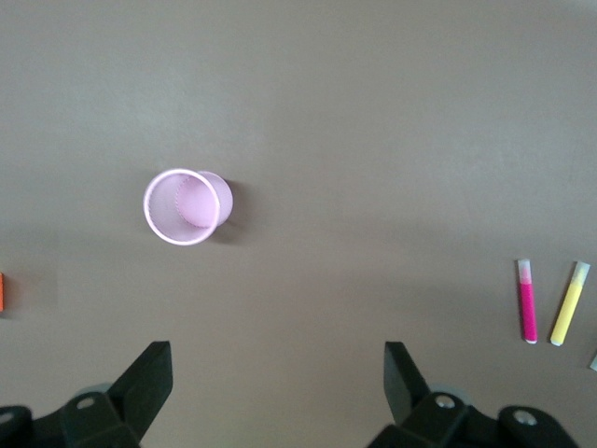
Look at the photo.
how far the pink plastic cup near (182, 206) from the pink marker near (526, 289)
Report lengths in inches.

20.5

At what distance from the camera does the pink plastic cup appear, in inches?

20.3

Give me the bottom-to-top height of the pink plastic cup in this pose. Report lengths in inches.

3.9

